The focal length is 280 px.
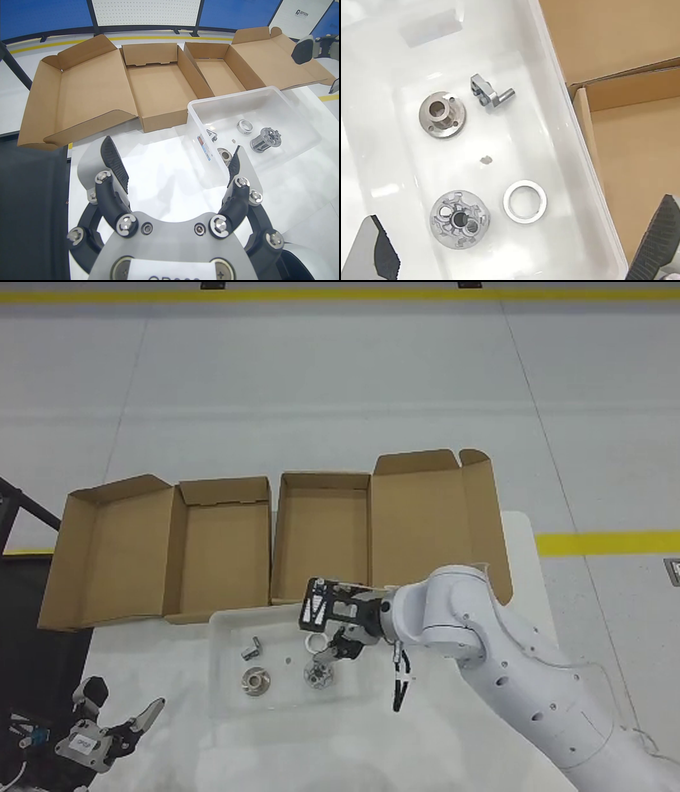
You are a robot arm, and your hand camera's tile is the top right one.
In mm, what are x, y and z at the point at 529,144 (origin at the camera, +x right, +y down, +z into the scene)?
(22, 9, 330)

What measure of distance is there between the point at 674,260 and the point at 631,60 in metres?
0.309

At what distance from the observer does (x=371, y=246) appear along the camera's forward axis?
0.094 meters

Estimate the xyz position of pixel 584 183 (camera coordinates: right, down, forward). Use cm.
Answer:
(6.6, 4.1, 24.2)

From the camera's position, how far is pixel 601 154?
316 millimetres

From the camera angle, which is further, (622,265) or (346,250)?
(346,250)

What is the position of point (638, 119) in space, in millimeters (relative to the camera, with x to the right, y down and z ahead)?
(150, -22, 321)

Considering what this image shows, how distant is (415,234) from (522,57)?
248 mm

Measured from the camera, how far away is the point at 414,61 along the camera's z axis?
343 millimetres

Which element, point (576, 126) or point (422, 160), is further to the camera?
point (422, 160)

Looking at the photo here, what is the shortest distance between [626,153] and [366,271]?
0.961 ft

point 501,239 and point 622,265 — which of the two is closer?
point 622,265

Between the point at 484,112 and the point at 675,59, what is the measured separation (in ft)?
0.705

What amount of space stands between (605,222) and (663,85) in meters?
0.170

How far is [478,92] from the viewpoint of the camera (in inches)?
13.38

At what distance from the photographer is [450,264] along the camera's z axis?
0.993 ft

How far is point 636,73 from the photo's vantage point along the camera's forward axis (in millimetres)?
269

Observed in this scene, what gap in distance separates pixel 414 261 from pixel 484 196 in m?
0.110

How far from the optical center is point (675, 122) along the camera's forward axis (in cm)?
31.5

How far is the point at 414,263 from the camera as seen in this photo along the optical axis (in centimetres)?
30.7

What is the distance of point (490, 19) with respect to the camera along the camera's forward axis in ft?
1.010
